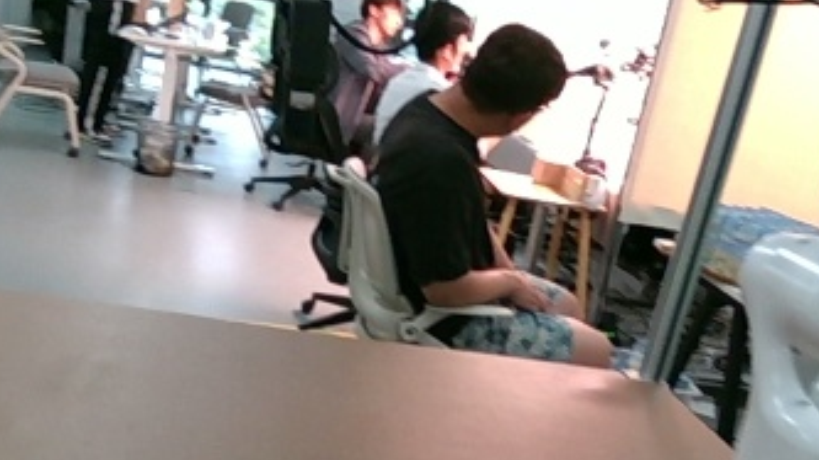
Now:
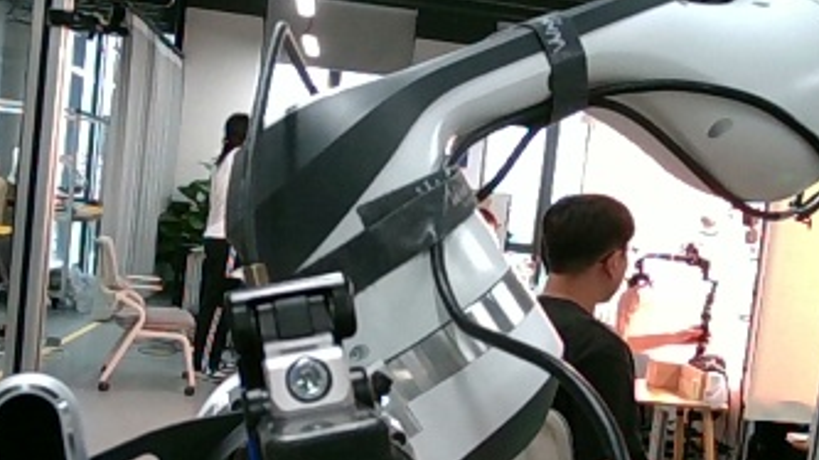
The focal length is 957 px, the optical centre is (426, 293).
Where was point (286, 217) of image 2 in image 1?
moved
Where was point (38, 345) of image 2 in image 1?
out of view
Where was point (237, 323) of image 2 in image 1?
moved
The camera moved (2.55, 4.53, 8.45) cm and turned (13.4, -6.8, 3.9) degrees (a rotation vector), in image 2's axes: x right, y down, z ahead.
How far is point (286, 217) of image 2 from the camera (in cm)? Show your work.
In image 1: it moved, so can't triangulate
Estimated depth ≈ 43.4 cm
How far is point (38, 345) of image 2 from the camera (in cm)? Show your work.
In image 1: out of view, so can't triangulate
Estimated depth ≈ 131.0 cm
